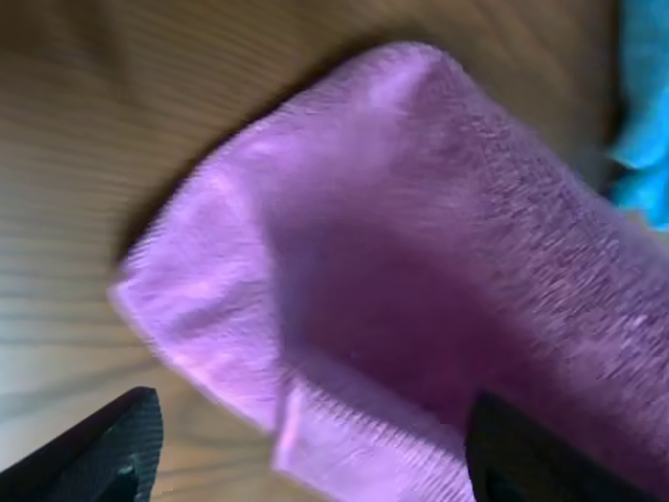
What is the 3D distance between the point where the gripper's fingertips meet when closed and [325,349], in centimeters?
10.0

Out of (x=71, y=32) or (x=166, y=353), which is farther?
(x=166, y=353)

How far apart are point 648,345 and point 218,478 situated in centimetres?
22.3

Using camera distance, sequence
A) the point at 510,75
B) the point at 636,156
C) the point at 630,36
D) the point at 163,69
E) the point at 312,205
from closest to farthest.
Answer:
the point at 163,69, the point at 312,205, the point at 510,75, the point at 630,36, the point at 636,156

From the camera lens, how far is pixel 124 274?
16.9cm

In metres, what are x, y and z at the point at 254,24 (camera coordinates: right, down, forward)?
(-0.030, -0.084, 0.166)

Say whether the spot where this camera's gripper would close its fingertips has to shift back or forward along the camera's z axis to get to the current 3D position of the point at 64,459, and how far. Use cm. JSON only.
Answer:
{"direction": "back", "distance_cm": 3.4}

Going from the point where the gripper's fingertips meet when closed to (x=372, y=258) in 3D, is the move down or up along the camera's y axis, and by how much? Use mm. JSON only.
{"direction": "up", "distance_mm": 31}

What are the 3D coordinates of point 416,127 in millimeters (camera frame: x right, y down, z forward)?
(34, -52, 193)

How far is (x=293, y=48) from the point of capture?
7.09 inches

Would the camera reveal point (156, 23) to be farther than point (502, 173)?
No

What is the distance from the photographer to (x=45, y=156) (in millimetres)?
137

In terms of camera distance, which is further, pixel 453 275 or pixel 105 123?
pixel 453 275

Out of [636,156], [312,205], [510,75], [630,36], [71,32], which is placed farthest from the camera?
[636,156]

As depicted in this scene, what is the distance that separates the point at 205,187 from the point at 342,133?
6.2 cm

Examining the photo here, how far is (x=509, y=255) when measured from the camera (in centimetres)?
16.1

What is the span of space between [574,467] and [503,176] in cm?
12.4

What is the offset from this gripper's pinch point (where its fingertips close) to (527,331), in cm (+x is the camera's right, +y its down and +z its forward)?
(7.0, -0.7, 5.8)

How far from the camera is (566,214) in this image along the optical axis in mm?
156

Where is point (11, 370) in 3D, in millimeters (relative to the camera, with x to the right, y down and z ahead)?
(-116, 43, 155)

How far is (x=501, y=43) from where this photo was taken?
26.8cm

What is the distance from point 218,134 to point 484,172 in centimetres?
10.3

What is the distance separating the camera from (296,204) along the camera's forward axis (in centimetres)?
19.9

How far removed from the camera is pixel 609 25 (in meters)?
0.344

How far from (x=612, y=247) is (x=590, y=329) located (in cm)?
2.8

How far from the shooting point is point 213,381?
0.196 metres
